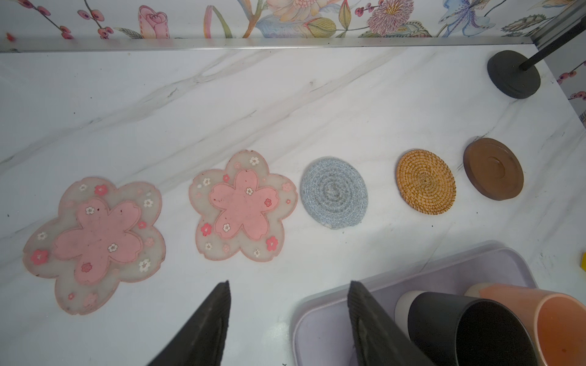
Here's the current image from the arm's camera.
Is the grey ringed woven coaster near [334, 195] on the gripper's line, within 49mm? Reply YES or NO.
NO
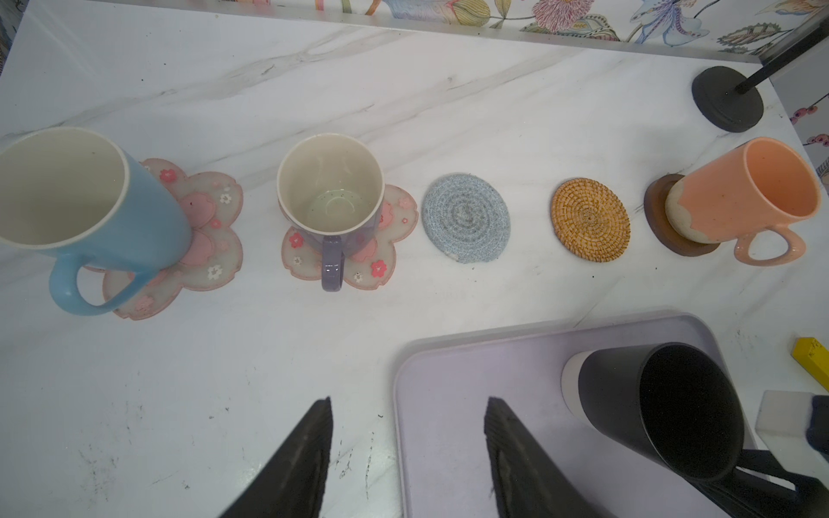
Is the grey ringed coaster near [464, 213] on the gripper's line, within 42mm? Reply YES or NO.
NO
